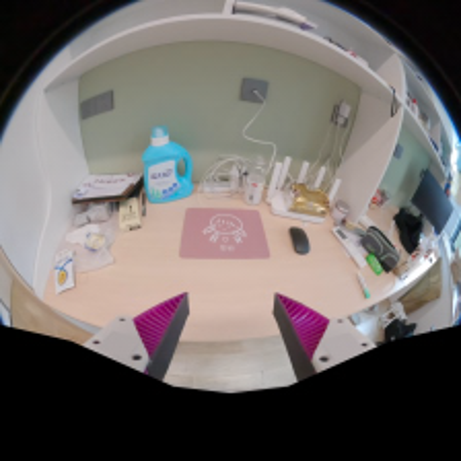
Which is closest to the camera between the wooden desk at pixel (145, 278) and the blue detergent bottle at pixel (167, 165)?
wooden desk
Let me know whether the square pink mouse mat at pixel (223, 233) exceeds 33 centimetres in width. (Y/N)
N
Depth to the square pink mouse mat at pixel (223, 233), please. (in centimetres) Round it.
56
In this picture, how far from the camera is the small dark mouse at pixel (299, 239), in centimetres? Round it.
54
